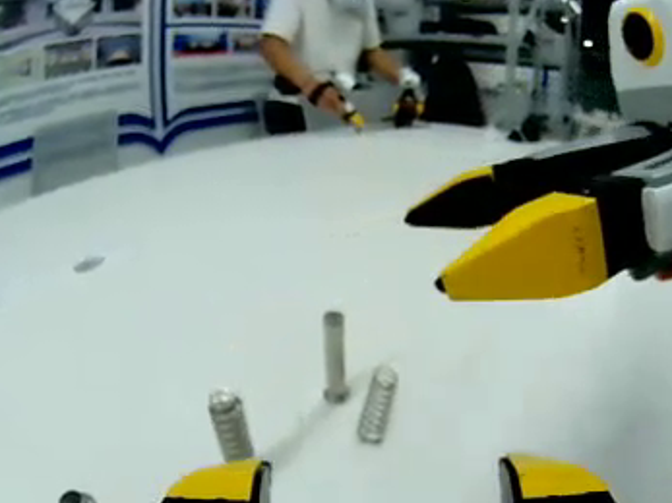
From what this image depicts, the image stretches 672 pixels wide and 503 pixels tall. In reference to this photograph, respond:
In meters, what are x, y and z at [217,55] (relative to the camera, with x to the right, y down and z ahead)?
(-0.733, -1.182, 2.209)

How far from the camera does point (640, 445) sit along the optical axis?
17.1 centimetres

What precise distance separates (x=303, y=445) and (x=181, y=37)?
2.385 metres

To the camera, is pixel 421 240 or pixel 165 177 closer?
pixel 421 240

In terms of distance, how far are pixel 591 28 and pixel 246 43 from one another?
13.720ft

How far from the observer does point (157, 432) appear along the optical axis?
0.684 feet

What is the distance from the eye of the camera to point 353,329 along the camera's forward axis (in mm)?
304

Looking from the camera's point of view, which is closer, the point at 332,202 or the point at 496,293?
the point at 496,293

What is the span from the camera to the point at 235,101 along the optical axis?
2.420 meters

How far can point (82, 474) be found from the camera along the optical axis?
17.2 centimetres

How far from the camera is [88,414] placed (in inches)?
8.48

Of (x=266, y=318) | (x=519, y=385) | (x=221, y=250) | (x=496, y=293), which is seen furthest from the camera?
(x=221, y=250)

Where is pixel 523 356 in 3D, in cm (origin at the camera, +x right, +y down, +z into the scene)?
(13.2, 7.5, 26.3)

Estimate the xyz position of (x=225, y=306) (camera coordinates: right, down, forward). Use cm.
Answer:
(-9.5, 4.6, 34.0)

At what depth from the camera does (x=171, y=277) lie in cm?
39.1

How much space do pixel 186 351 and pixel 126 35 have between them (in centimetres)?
215.5

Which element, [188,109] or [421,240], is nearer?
[421,240]

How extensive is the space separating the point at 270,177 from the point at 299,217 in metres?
0.256

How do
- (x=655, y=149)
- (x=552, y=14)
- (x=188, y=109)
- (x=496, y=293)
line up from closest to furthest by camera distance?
(x=496, y=293), (x=655, y=149), (x=188, y=109), (x=552, y=14)

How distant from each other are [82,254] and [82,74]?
1782mm

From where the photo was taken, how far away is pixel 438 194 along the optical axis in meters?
0.187

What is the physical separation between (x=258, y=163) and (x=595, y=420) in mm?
833

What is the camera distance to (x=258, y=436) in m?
0.209
